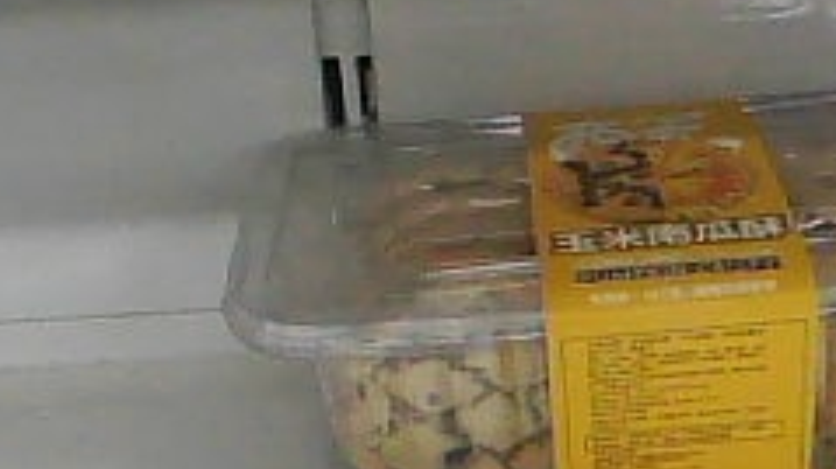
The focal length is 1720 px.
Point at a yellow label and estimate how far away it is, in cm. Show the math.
Location: (680, 278)
Opposite edges: (546, 331), (815, 308)
Size in pixels = √((815 − 546)² + (331 − 308)²) = 270 px
Real size ≈ 7.1 cm
Depth = focal length × real size / size in pixels = 1720 × 7.1 / 270 = 45.2 cm
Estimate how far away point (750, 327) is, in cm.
45.7
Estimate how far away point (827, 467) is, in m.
0.493
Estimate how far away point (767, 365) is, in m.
0.464
